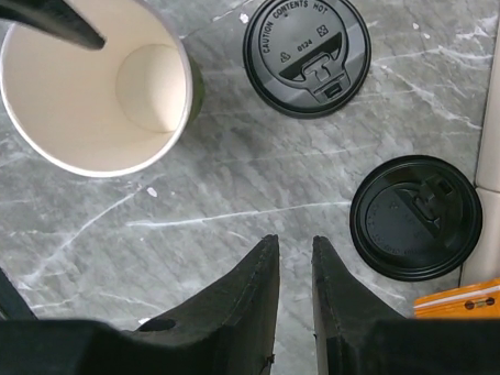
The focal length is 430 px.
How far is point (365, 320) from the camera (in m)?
0.078
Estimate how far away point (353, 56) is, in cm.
29.7
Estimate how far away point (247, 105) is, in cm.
31.4
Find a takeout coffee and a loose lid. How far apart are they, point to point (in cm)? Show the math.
Takeout coffee: at (71, 95), depth ~ 24.3 cm
Loose lid: at (306, 51), depth ~ 29.5 cm
Gap across the image ~ 13.8 cm
Depth gap = 29.5 - 24.3 = 5.2 cm
Distance = sqrt(gap across the image**2 + depth gap**2) = sqrt(13.8**2 + 5.2**2) = 14.7 cm
